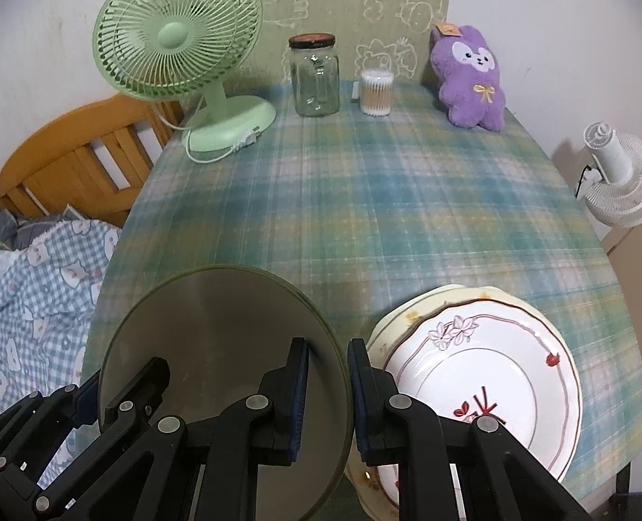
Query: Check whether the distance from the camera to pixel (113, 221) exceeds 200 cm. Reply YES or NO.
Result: NO
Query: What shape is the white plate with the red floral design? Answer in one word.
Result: Round
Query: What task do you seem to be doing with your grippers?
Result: Handling plates on the table
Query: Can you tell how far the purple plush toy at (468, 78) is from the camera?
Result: roughly 36.9 cm
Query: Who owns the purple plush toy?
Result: Can't tell from the photo
